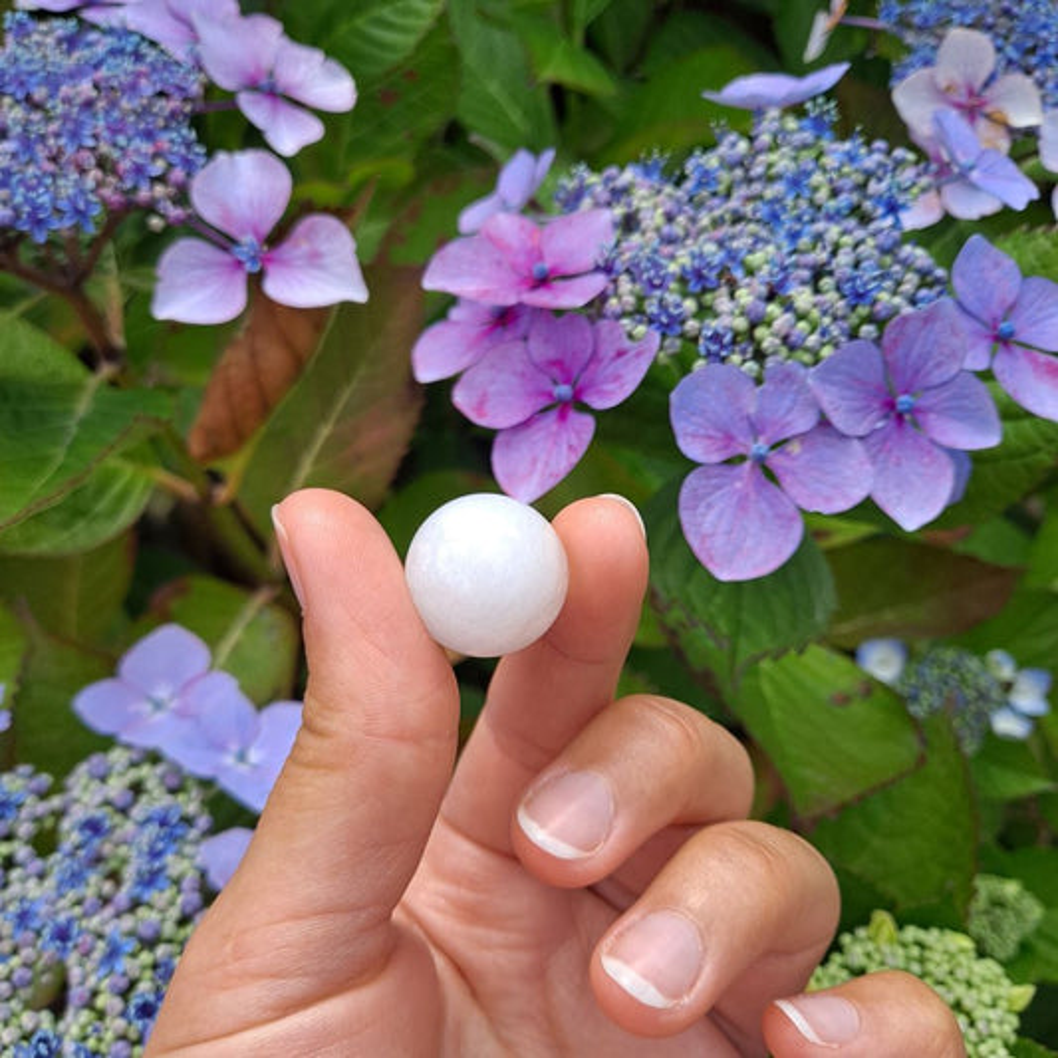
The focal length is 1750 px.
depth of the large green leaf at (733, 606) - 12.4 inches
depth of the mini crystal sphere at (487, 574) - 9.4 inches
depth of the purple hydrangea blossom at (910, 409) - 11.7 inches
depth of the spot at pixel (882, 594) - 16.1 inches
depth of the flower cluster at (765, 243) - 11.7 inches
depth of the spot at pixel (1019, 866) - 15.8 inches
